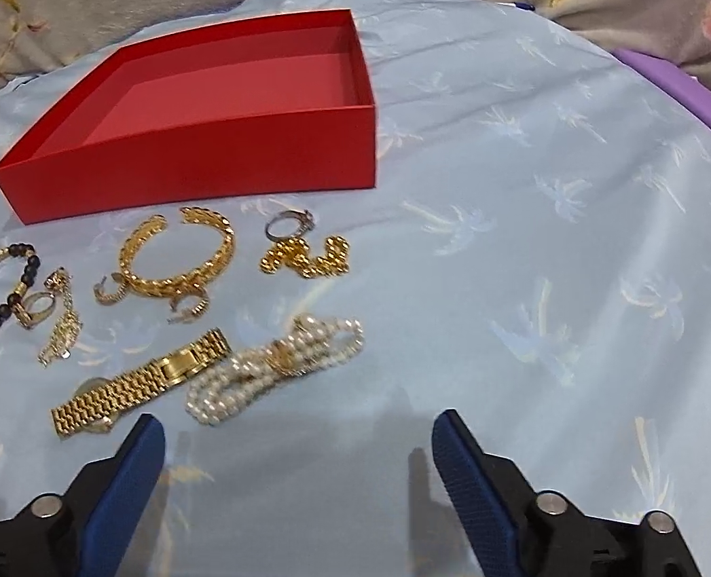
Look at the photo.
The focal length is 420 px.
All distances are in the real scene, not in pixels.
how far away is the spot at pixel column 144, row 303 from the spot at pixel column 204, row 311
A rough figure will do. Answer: 3 centimeters.
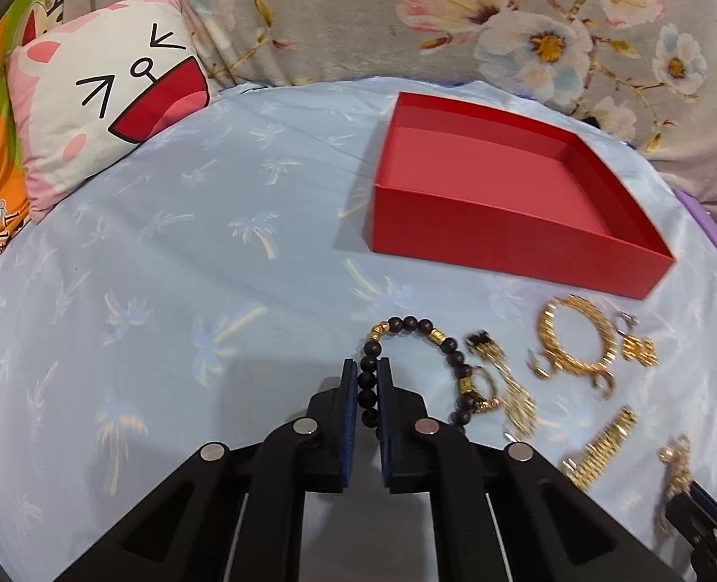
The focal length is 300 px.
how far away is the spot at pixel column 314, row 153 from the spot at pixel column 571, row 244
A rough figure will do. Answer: 25 centimeters.
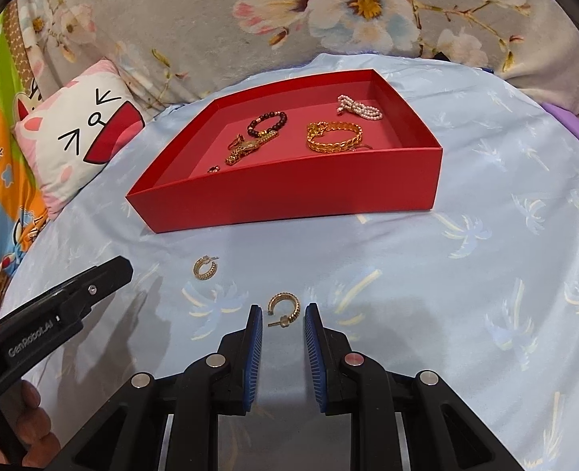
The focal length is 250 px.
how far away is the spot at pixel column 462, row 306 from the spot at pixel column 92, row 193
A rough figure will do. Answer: 58 centimeters.
